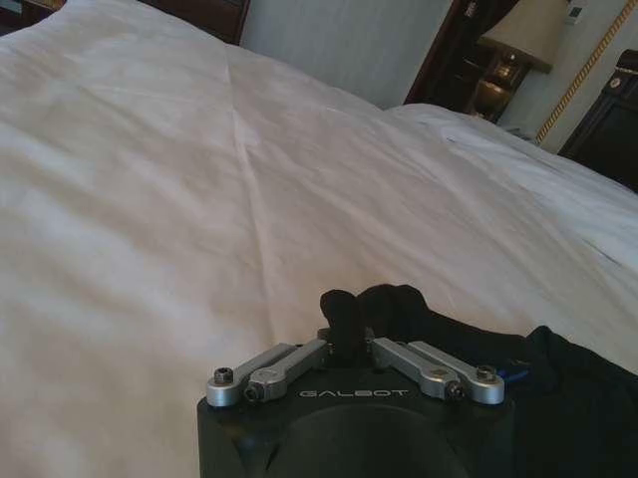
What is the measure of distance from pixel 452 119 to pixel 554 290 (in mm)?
1017

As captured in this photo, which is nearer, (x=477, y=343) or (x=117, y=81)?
(x=477, y=343)

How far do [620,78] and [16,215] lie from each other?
2.315 m

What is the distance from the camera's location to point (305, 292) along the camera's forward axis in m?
0.268

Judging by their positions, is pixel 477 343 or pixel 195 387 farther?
pixel 477 343

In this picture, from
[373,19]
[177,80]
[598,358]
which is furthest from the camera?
[373,19]

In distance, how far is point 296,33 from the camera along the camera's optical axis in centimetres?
296.6

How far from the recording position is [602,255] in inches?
31.08

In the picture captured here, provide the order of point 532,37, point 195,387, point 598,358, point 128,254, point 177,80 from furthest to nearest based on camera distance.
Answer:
point 532,37, point 177,80, point 598,358, point 128,254, point 195,387

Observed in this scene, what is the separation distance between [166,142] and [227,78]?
357 mm

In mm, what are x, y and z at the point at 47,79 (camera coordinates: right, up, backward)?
(-304, 183, -432)

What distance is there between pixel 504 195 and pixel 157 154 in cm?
68.7

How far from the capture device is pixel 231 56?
907mm

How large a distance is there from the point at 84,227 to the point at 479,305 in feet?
1.100

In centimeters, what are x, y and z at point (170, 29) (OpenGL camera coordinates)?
(-34.5, 49.4, -89.6)

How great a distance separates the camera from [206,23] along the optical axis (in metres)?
2.360

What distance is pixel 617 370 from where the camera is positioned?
341 millimetres

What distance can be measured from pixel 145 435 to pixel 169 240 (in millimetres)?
137

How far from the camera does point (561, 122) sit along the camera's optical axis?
206.8cm

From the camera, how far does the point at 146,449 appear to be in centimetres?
14.9

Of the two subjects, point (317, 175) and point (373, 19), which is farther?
point (373, 19)

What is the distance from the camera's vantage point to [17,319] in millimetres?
179

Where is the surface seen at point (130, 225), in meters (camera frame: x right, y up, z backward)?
(-0.127, 0.012, -0.260)
